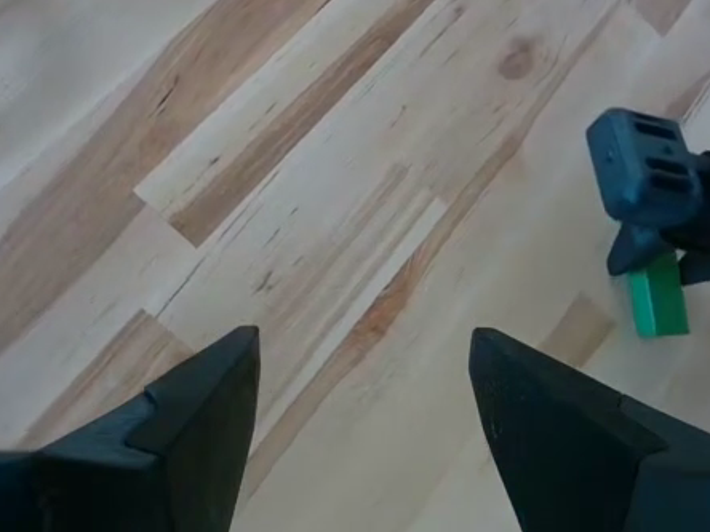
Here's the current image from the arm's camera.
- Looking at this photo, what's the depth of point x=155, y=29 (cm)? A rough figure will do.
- 27 cm.
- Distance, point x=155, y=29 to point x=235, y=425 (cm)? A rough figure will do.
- 26 cm.
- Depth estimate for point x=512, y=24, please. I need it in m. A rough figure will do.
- 0.34 m.
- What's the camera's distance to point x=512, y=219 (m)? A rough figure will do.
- 0.32 m.
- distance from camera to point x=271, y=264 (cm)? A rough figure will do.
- 27 cm.
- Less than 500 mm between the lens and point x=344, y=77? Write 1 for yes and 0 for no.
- 1
